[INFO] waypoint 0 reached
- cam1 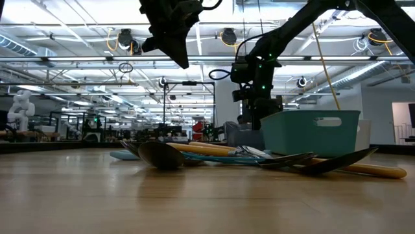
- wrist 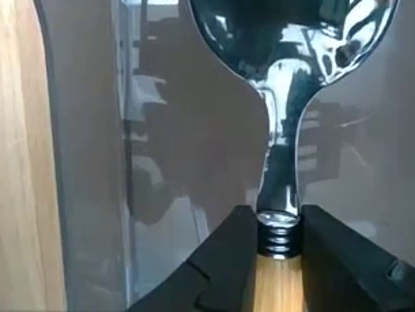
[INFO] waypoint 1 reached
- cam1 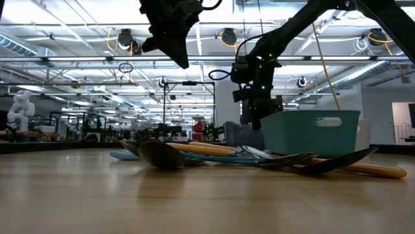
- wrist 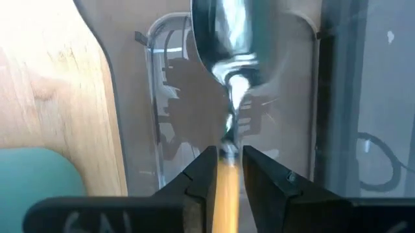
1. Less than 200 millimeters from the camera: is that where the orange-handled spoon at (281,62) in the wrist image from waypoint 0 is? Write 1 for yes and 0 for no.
1
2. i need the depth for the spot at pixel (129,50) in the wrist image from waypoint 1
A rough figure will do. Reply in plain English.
As far as I can tell, the spot at pixel (129,50) in the wrist image from waypoint 1 is 143 millimeters from the camera.
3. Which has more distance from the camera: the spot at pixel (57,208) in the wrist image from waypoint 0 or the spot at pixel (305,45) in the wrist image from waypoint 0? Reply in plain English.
Of the spot at pixel (305,45) in the wrist image from waypoint 0 and the spot at pixel (57,208) in the wrist image from waypoint 0, the one with the larger depth is the spot at pixel (57,208) in the wrist image from waypoint 0.
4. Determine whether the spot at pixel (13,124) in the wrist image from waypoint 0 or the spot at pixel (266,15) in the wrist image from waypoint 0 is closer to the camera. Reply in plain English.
Of the spot at pixel (266,15) in the wrist image from waypoint 0 and the spot at pixel (13,124) in the wrist image from waypoint 0, the one nearer the lens is the spot at pixel (266,15) in the wrist image from waypoint 0.
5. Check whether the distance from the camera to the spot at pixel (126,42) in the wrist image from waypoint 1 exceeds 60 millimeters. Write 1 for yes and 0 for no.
1
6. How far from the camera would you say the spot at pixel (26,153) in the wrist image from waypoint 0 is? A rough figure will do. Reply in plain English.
The range from the camera to the spot at pixel (26,153) in the wrist image from waypoint 0 is 153 millimeters.
